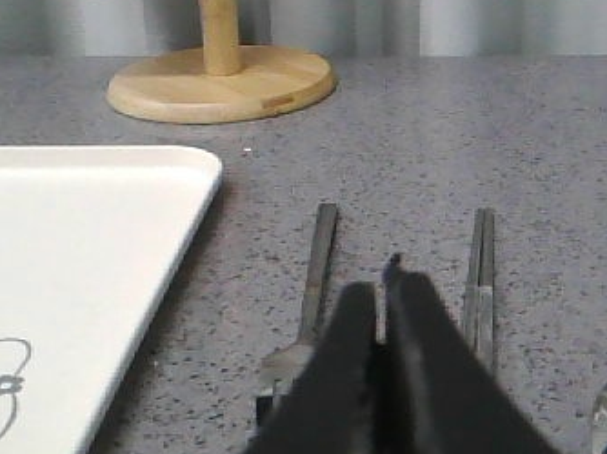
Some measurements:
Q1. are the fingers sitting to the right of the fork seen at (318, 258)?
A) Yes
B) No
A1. A) Yes

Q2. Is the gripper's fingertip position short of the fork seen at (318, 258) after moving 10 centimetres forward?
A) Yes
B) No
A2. A) Yes

